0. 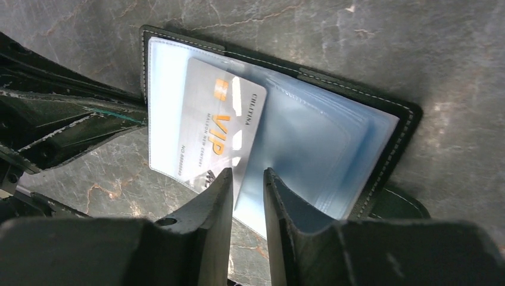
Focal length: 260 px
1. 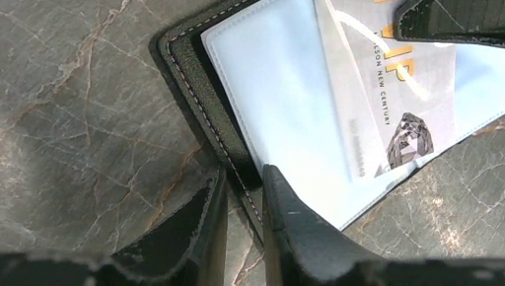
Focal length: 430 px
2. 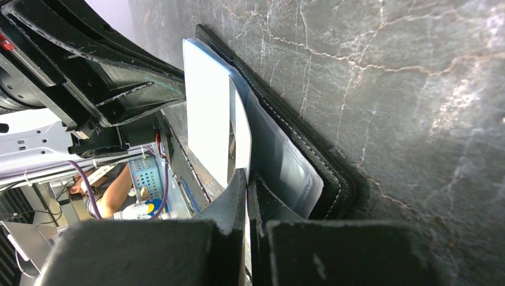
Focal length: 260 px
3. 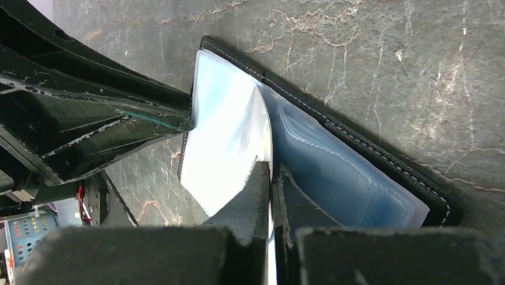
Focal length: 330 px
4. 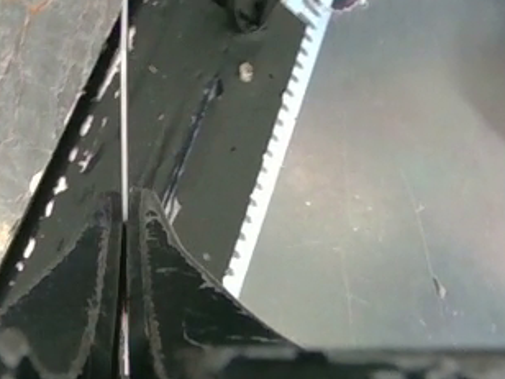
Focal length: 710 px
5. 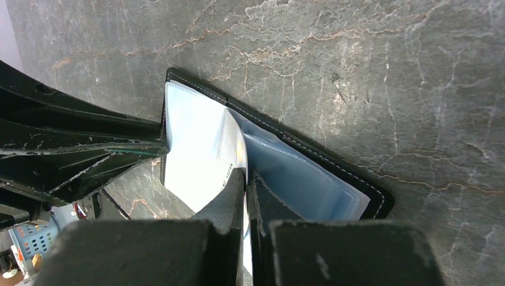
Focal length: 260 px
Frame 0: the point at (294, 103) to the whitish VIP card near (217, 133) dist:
5.2 centimeters
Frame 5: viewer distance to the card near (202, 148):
18.1 centimeters
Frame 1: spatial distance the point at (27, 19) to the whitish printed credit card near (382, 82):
12.5 centimeters
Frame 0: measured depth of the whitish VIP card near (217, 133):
15.7 centimeters
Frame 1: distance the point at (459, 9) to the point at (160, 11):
10.3 centimeters
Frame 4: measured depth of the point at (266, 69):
43.0 centimeters
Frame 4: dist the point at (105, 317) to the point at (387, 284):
43.3 centimeters
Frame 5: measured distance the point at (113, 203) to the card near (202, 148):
24.0 centimeters
